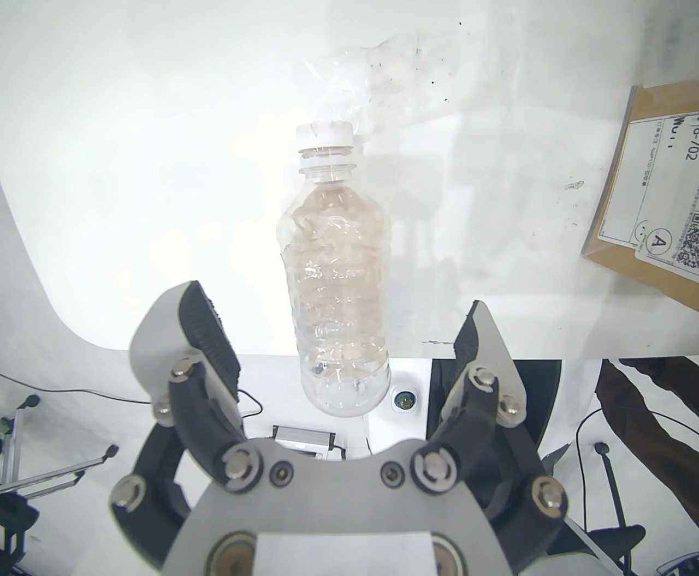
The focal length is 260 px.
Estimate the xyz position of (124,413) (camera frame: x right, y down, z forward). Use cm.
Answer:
(-101.3, 58.0, 116.6)

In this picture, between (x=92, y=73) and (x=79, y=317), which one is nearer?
(x=92, y=73)

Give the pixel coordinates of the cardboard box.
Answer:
(611, 234)

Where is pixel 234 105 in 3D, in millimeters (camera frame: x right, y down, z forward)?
(-65, -116, 157)

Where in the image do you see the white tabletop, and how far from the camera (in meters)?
(164, 164), 0.174 meters

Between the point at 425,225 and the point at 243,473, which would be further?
the point at 425,225

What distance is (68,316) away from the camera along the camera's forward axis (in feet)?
0.772

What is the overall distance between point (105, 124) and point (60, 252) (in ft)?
0.401

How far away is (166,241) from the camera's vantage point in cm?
19.9

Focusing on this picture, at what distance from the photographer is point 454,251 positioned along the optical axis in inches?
7.54

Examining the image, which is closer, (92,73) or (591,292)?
(92,73)

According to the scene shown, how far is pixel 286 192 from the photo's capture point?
0.179m

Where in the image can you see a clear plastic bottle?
[339,273]

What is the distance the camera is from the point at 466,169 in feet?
0.548

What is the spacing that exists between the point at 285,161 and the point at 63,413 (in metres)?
1.838

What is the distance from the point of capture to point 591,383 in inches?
23.58

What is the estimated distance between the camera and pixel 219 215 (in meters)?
0.188

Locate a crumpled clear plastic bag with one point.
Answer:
[377,83]

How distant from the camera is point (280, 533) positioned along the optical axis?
45 mm

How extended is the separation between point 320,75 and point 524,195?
0.153 m

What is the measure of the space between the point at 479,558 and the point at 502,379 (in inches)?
2.34
